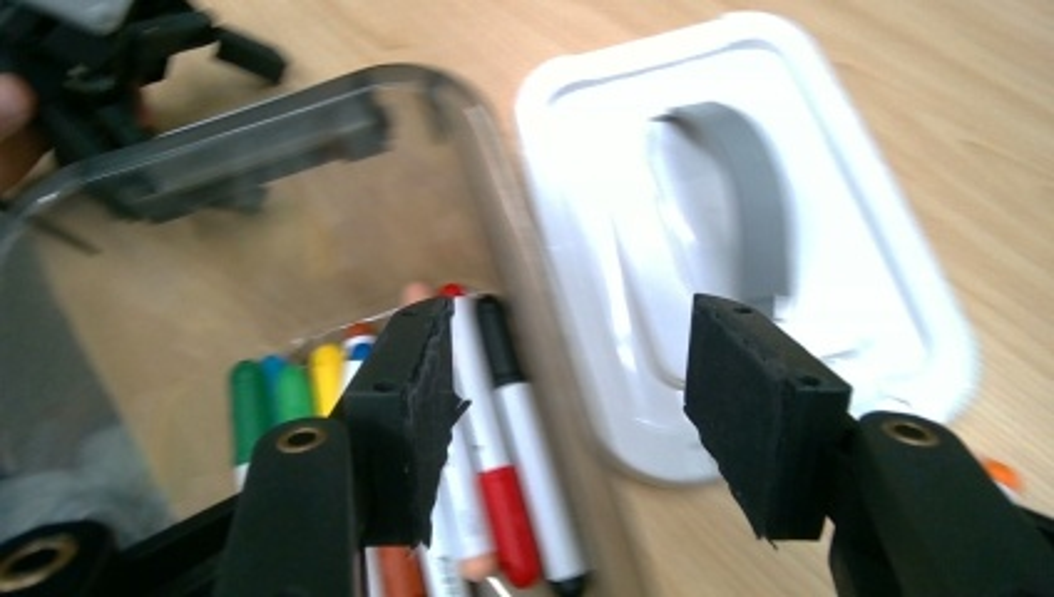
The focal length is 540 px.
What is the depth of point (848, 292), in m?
0.24
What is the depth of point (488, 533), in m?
0.22
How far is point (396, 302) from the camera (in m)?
0.28
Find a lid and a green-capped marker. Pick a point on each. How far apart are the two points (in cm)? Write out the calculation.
Lid: at (761, 230), depth: about 22.7 cm
Green-capped marker: at (249, 416), depth: about 23.3 cm
Gap across the image: about 23.3 cm
Depth gap = 23.3 - 22.7 = 0.6 cm
Distance = sqrt(gap across the image^2 + depth gap^2) = sqrt(23.3^2 + 0.6^2) = 23.3 cm
